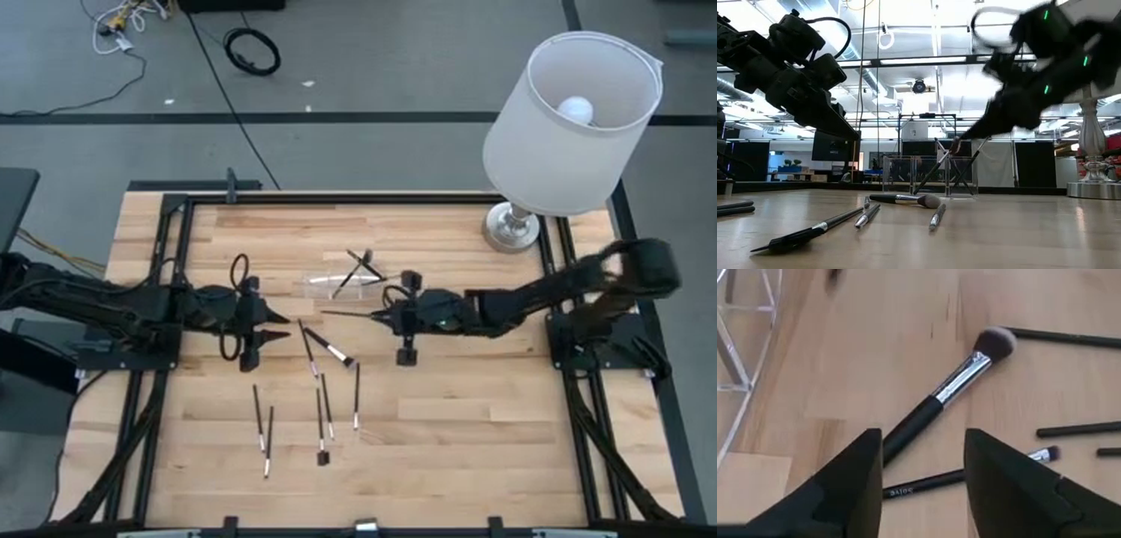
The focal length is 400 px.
The TCP must translate sideways to align with the fluffy-tipped silver-ferruled brush at (949, 389), by 2.4 cm right.
The remaining forward travel before the fingers are even with the fluffy-tipped silver-ferruled brush at (949, 389) is 11.6 cm.
